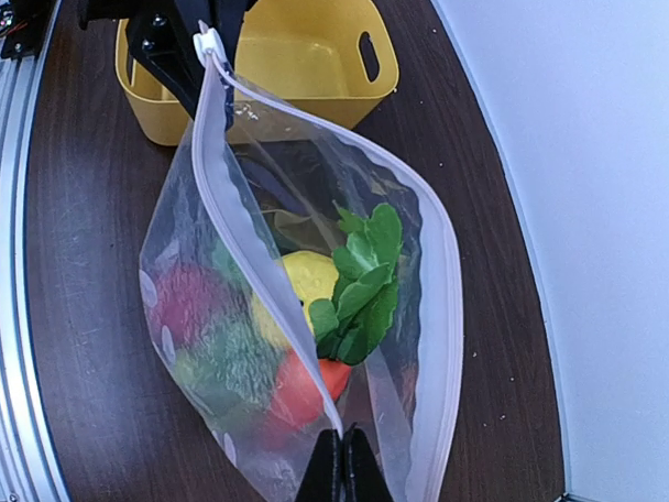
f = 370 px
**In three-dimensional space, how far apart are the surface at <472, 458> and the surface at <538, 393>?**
0.160 m

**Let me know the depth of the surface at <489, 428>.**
0.462 m

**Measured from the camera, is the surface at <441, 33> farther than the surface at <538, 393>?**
Yes

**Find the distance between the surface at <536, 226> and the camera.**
0.569 m

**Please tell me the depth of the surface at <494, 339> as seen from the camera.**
0.497 m

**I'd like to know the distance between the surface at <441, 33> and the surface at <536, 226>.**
0.411 m

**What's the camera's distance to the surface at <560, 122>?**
0.488 m

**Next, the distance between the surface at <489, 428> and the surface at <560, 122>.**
0.476 m

